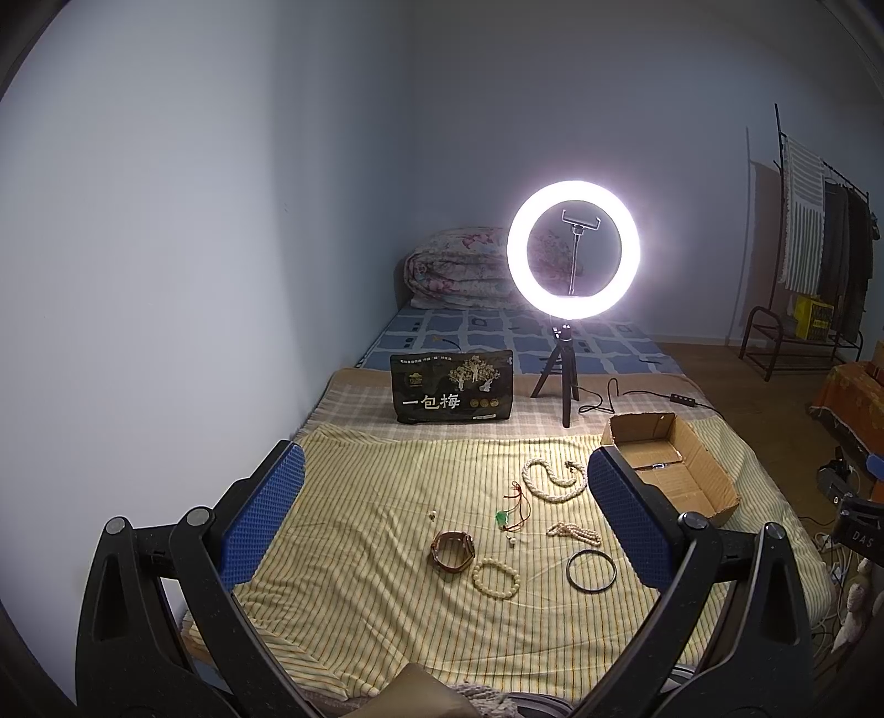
1. What does the dark snack bag at pixel column 453, row 387 measure lengthwise?
236 mm
2. Estimate depth: the tripod at pixel column 566, row 359.
662 mm
3. Straight-line distance, the folded quilt at pixel column 459, row 268 to the yellow striped cloth at pixel column 359, row 525?
1113 mm
